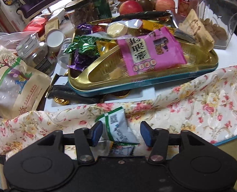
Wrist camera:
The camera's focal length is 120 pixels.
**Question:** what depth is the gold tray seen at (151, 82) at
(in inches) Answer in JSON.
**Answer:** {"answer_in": 7.1}

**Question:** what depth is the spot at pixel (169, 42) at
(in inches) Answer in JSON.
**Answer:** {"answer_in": 6.9}

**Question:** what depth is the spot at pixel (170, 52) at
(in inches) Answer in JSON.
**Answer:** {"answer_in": 7.0}

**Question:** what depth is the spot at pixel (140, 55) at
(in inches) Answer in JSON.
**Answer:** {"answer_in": 7.1}

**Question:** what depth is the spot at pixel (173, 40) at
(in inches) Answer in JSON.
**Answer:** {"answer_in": 6.9}

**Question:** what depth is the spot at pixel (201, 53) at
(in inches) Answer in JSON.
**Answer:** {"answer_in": 7.1}

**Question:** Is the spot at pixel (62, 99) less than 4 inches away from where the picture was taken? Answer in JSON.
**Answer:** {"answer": false}

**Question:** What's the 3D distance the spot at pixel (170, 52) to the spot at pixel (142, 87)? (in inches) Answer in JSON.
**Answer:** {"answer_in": 3.0}

